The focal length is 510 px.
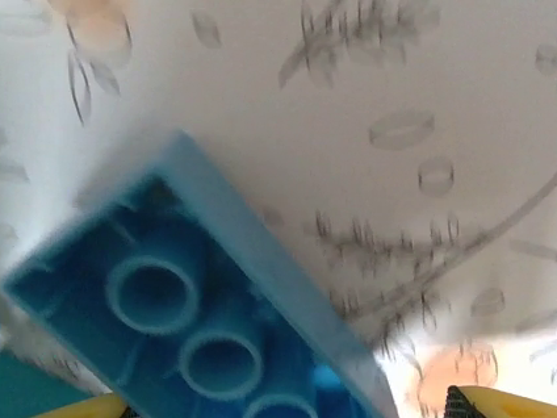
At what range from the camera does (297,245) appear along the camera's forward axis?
98 millimetres

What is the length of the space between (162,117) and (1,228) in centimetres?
3.8

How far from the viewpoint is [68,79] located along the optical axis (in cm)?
8.7

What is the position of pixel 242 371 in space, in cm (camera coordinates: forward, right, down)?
(8.2, -0.6, 2.6)

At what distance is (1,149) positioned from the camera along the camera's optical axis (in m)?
0.091

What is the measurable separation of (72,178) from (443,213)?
69 mm

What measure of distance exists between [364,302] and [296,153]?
0.112 ft

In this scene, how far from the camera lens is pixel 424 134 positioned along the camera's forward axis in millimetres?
90

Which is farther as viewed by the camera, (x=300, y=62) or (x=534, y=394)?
(x=534, y=394)

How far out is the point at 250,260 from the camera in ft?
0.242

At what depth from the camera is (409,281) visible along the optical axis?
0.332 feet

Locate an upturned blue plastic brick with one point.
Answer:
(202,343)

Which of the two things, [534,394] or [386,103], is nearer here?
[386,103]

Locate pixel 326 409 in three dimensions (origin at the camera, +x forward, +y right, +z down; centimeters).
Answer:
(9.1, 0.9, 3.6)

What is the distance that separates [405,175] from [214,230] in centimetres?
4.0

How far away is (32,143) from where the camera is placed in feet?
0.298

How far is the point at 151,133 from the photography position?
0.090 metres
